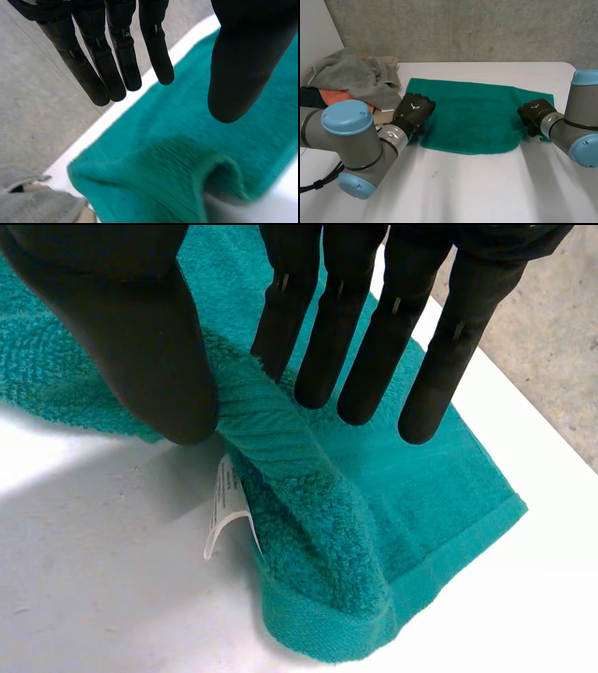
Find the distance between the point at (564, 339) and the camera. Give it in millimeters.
499 mm

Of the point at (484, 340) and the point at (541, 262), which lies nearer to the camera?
The point at (541, 262)

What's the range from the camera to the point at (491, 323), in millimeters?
544 mm

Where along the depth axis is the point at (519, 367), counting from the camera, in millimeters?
543 mm

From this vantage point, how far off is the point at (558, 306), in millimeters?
489 mm

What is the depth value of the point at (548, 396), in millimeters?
536 mm

